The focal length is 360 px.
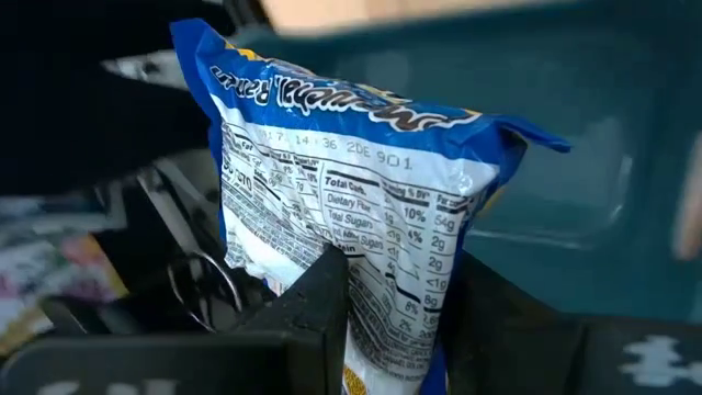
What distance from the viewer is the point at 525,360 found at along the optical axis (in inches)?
2.09

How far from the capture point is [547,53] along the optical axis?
175mm

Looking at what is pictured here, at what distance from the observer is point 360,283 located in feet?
0.316

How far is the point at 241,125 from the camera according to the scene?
0.117m

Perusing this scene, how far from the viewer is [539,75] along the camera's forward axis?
0.181 metres

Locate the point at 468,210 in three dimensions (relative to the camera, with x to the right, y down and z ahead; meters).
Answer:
(0.024, 0.002, 0.073)

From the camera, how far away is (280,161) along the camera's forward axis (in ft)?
0.348

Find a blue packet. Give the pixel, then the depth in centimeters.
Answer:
(355, 275), 9.6 centimeters

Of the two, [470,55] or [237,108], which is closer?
[237,108]

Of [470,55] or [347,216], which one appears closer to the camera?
[347,216]

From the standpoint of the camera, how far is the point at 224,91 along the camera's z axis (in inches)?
4.73

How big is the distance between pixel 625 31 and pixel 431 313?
162mm

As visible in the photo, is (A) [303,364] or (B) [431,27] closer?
(A) [303,364]

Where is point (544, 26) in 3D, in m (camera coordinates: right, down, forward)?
(0.093, -0.082, 0.169)

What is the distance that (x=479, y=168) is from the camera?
2.74 inches

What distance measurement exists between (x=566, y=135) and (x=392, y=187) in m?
0.148

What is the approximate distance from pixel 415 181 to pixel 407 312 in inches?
1.26
